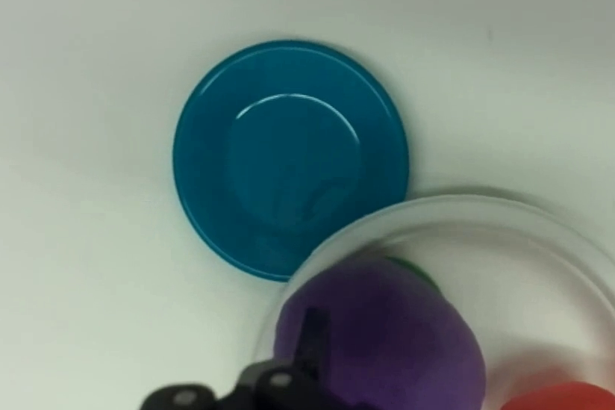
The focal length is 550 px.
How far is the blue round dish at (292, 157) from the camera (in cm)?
23.2
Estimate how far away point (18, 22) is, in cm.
23.7
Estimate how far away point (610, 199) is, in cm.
23.6
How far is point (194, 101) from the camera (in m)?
0.229
